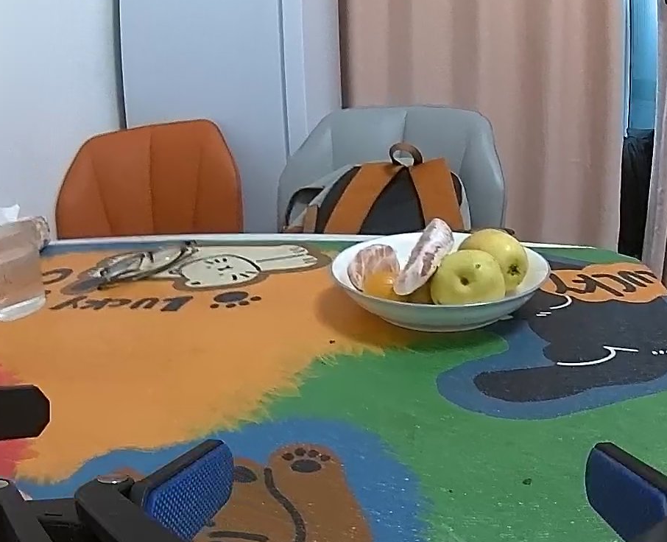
Q1. What's the z-distance of the spot at (93,496) from the camera?
A1. 81 mm

Q2. What's the length of the vector from the spot at (93,496) to the spot at (504,18)?
A2. 1750 mm

Q3. I'd like to know the distance between the spot at (469,24) and the spot at (149,540).
A3. 1749 mm

Q4. How far is the spot at (469,24) from me, looking through this camera?
A4. 1557 mm

